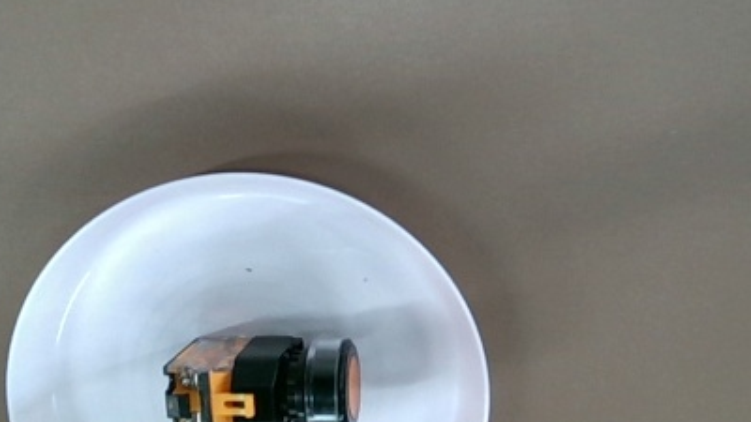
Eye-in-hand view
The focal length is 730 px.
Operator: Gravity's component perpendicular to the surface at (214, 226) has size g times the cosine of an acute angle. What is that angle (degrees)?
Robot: 2
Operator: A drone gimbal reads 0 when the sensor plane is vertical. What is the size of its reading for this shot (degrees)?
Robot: 75
